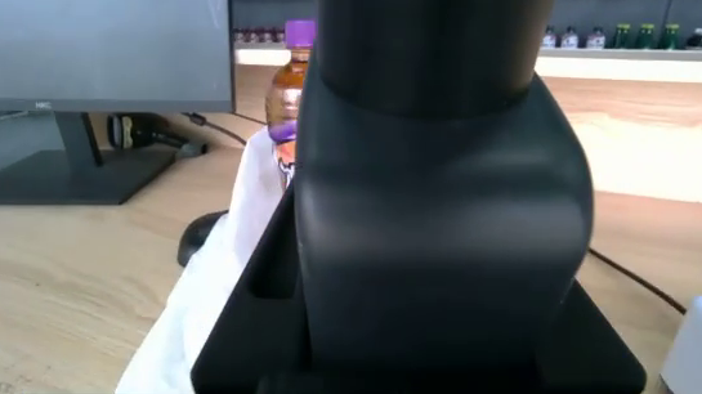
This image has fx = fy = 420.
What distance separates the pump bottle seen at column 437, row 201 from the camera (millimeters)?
approx. 54 mm
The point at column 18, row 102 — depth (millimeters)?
approx. 581 mm
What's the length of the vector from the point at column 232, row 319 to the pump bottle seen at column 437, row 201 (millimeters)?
approx. 46 mm
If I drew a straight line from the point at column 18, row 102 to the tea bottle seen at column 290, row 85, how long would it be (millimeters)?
approx. 498 mm
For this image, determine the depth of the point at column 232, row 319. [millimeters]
approx. 79 mm
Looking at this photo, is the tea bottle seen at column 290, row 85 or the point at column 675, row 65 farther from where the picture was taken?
the point at column 675, row 65
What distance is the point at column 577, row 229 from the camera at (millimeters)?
approx. 54 mm
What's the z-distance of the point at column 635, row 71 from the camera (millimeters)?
approx. 404 mm
